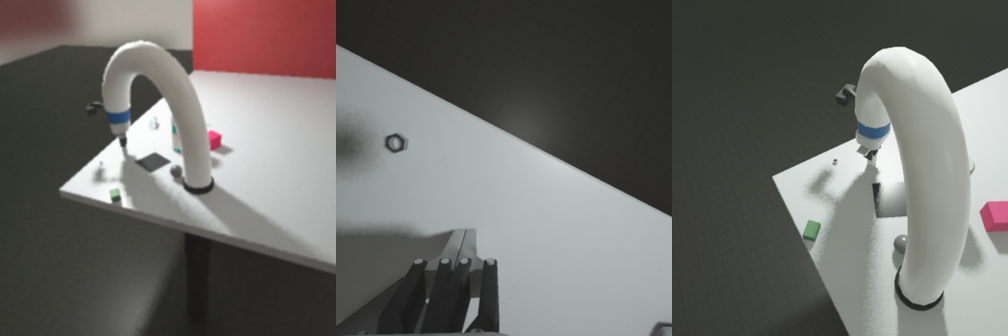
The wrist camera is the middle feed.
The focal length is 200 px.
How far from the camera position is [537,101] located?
2.745 feet

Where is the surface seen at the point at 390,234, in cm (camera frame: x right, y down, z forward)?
(-9.1, 5.4, 15.6)

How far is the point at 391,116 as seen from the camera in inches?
5.60

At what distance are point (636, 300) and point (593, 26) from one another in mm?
958

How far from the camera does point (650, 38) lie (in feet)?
2.72

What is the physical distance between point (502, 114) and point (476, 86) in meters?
0.15

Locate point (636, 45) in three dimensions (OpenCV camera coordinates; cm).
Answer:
(53.9, -50.0, 83.0)

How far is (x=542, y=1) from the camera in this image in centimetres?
78.0

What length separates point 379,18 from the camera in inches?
29.43

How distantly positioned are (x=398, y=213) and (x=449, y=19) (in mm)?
879

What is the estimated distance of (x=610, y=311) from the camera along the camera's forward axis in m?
0.18

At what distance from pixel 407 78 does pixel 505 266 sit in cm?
85.9

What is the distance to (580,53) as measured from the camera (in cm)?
81.9

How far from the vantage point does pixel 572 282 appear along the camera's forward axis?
0.17 meters

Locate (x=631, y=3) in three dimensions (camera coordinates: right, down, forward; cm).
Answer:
(50.3, -65.1, 80.5)

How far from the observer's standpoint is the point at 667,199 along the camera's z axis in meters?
0.94
